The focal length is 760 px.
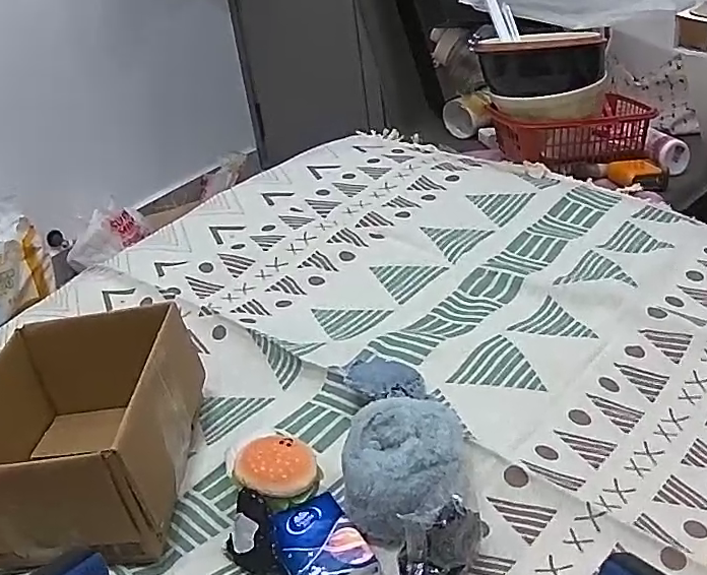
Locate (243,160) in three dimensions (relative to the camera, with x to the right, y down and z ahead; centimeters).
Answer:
(-29.5, -34.6, 201.2)

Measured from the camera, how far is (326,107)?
1.85m

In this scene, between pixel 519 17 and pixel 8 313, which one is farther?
pixel 8 313

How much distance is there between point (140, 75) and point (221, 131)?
305 mm

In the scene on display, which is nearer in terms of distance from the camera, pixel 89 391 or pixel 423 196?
pixel 89 391

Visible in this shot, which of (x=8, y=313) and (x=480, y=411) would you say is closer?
(x=480, y=411)

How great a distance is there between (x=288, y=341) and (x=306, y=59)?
130.7 cm

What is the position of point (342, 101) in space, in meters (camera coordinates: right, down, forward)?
(-0.025, -0.454, 1.805)

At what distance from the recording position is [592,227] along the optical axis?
76.2 centimetres

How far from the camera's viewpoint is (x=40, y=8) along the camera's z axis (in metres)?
1.53

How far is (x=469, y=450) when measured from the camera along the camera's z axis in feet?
1.68

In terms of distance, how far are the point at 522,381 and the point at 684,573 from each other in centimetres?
20.9

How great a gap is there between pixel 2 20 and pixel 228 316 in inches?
46.91

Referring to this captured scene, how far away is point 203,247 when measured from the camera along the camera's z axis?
855 millimetres

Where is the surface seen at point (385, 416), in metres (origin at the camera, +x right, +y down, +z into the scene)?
(0.021, 0.083, 0.484)

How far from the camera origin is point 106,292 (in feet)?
2.66

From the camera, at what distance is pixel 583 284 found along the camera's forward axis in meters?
0.66

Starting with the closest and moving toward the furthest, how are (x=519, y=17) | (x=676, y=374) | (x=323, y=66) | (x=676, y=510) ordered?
1. (x=676, y=510)
2. (x=676, y=374)
3. (x=519, y=17)
4. (x=323, y=66)

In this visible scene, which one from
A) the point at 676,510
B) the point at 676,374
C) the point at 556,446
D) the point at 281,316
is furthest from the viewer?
the point at 281,316

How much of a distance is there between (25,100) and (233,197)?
3.037ft

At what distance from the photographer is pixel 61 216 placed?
172.5 cm

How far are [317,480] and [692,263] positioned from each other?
1.393 feet

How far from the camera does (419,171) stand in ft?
3.01
